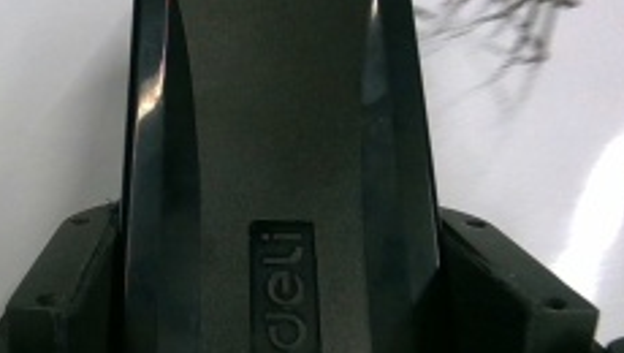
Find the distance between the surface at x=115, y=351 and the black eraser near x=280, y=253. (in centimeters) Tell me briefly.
The Euclidean distance from the surface at x=115, y=351 to the black eraser near x=280, y=253 measures 2.6 centimeters.
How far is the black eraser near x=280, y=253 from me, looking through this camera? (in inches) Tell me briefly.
The distance from the camera to the black eraser near x=280, y=253 is 3.1 inches.
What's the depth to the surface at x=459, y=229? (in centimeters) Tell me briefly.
The distance between the lens and the surface at x=459, y=229 is 8.8 centimeters.
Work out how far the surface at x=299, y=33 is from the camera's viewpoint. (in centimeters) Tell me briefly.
Looking through the camera, the surface at x=299, y=33 is about 9.2 centimeters away.
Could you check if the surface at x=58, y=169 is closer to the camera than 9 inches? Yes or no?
Yes.
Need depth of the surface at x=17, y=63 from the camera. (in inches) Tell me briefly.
From where the picture was taken, the surface at x=17, y=63 is about 5.2 inches away.
